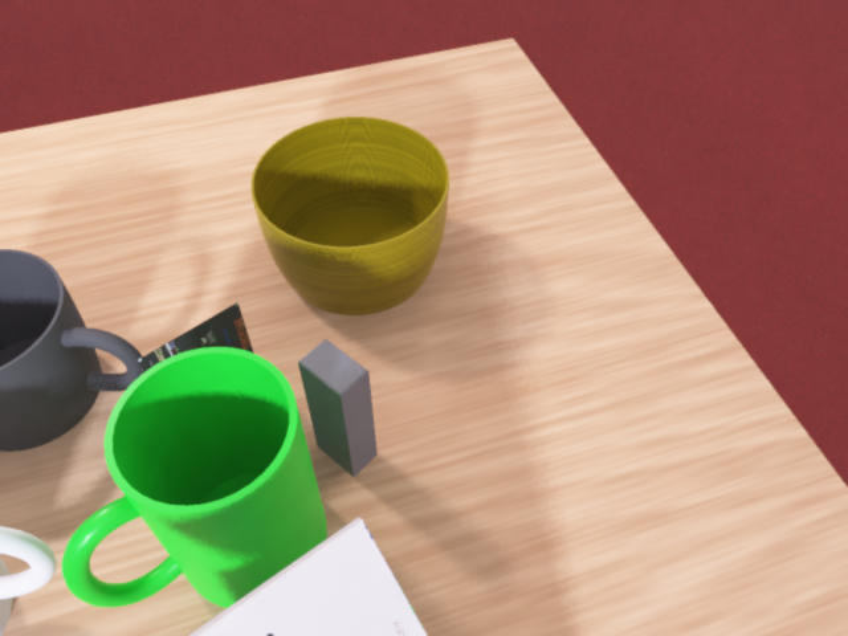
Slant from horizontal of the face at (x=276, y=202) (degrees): 83
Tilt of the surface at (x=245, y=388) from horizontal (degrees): 90
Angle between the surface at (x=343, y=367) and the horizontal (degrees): 0
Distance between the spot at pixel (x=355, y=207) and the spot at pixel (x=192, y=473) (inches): 9.1
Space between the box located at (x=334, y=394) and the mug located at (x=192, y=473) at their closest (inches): 0.8
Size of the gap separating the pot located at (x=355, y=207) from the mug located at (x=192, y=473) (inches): 4.0
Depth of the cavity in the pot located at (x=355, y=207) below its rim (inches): 2.7
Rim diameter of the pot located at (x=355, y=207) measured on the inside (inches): 4.5
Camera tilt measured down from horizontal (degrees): 52
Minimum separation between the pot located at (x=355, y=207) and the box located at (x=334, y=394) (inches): 2.7
